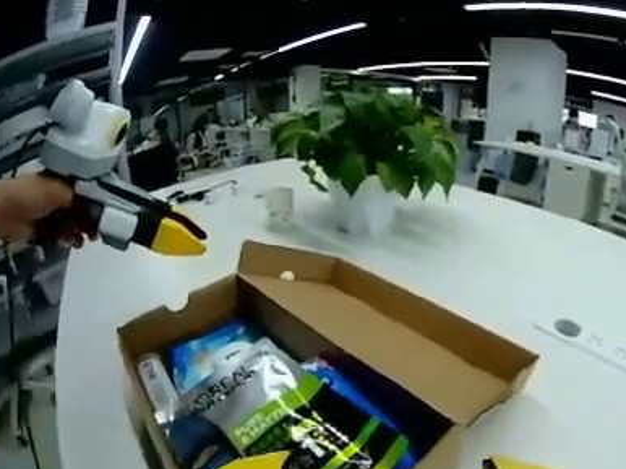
Seen from the camera, the spot at (x=308, y=81) lies at a depth of 21 ft.
The z-distance from the camera to the spot at (x=145, y=60) is 16 ft.
The estimated depth of the spot at (x=313, y=140) from the camera is 2 ft.
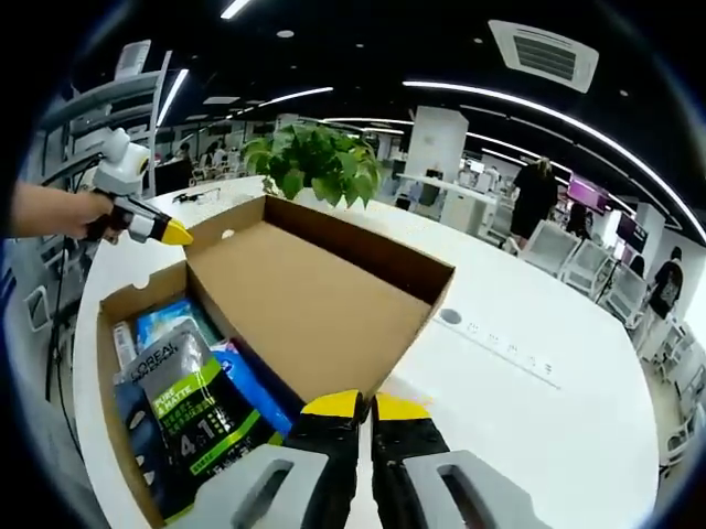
Seen from the camera, the spot at (x=503, y=230) lies at a depth of 8 ft.
The z-distance from the camera to the spot at (x=488, y=358) is 1 ft.
The estimated depth of the spot at (x=473, y=231) from the camera is 10 ft.
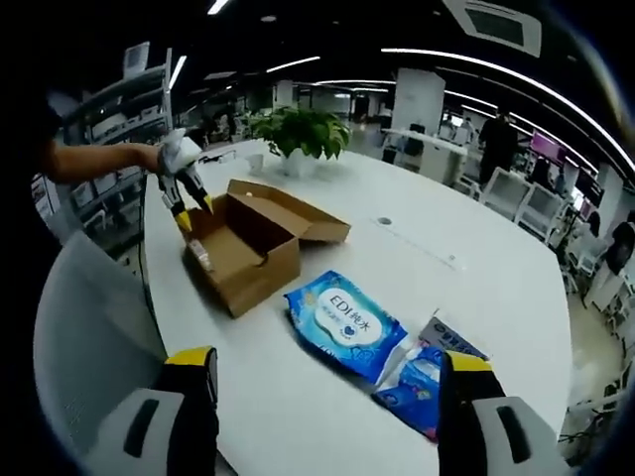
Seen from the camera, the spot at (x=500, y=322) lies at a depth of 1 ft.
The z-distance from the camera to the spot at (x=438, y=95) is 12 ft.
The estimated depth of the spot at (x=451, y=152) from the camera is 8 ft.
